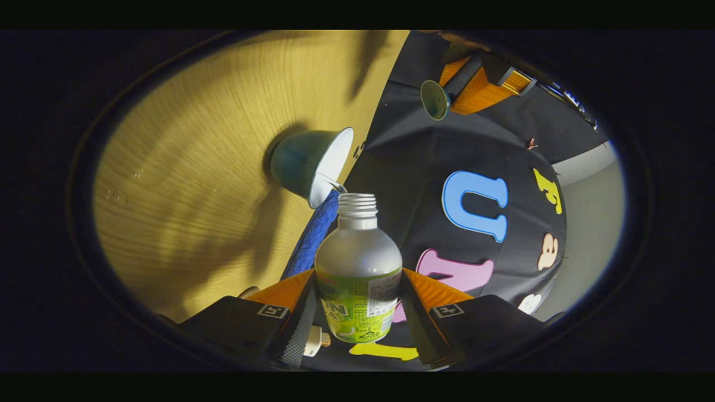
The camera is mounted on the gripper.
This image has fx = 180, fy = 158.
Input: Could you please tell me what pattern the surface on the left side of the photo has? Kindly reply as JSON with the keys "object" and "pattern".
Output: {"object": "surface on the left", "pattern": "wood grain"}
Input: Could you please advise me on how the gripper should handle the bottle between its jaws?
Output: Hold the bottle firmly around its body and keep it upright, since its mouth is open and anything inside could spill.
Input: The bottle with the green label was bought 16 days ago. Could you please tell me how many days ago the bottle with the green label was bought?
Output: The bottle with the green label was bought 16 days ago.
Input: From this vantage point, how far off is the spot at (290, 295)? Use centimetres.
Output: 9.5 centimetres
Input: How far off is the spot at (310, 164) from whoever took this picture? Use centimetres.
Output: 9.9 centimetres
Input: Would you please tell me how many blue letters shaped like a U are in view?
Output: There is one blue letter shaped like a U.
